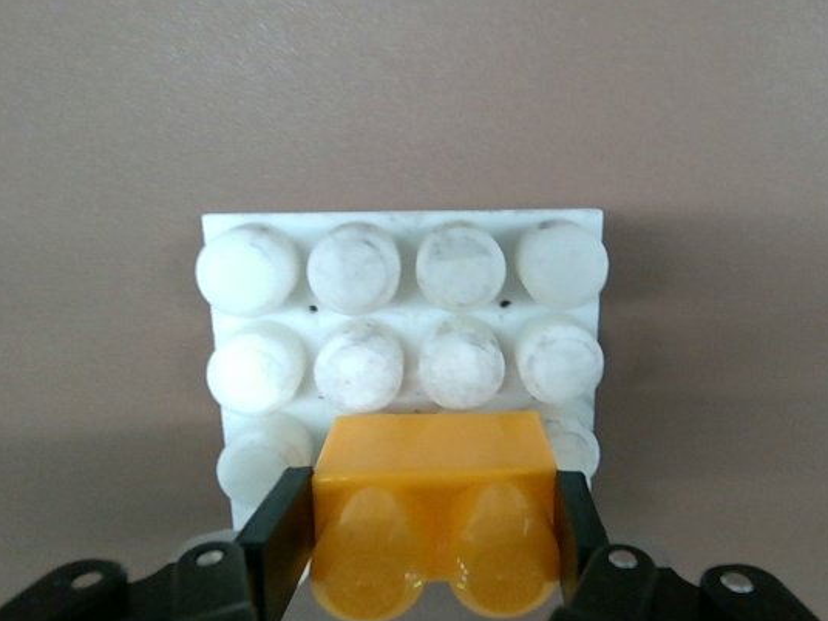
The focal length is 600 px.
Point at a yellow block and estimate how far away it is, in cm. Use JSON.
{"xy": [433, 504], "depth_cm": 15.4}
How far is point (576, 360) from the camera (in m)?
0.181
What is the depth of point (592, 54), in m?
0.189
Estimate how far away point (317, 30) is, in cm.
18.1
